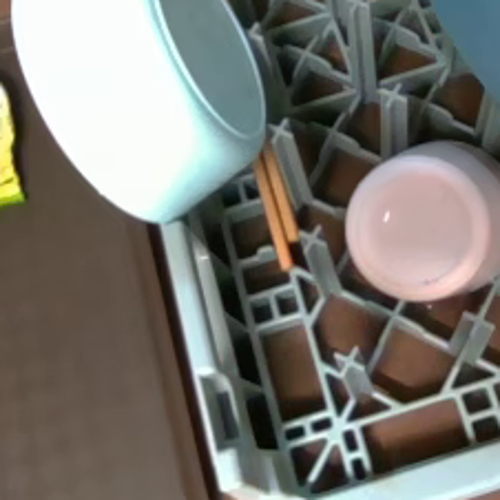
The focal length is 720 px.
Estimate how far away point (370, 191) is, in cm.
28.3
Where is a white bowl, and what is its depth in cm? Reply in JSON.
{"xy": [131, 40], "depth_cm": 25.0}
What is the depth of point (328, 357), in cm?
36.1
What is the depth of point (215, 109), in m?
0.271
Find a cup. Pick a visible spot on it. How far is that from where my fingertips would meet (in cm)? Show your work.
Where the fingertips would meet: pixel (321, 492), depth ~ 9.5 cm
Cup: pixel (434, 206), depth ~ 28.0 cm
Ahead = object depth - fingertip depth = 28.0 - 9.5 = 18.5 cm
Right of the fingertips ~ 4.4 cm
Down from the fingertips ~ -4.3 cm
Total distance = sqrt(ahead**2 + right**2 + down**2) = sqrt(18.5**2 + 4.4**2 + (-4.3)**2) = 19.5 cm
